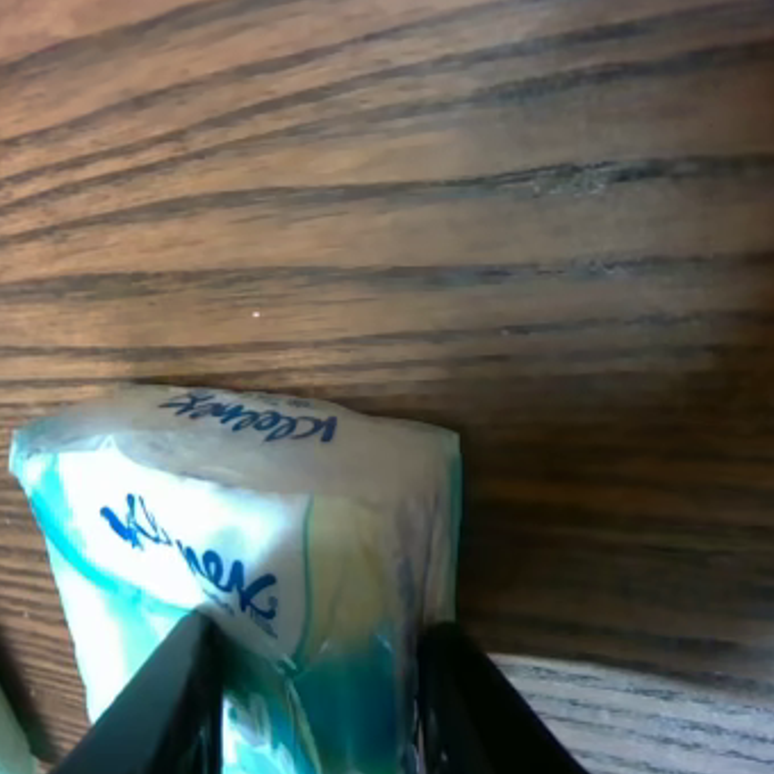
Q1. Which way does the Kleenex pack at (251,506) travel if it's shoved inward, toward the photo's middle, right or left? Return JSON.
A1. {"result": "right"}

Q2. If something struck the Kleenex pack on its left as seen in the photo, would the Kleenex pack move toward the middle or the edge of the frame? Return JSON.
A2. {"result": "the middle"}

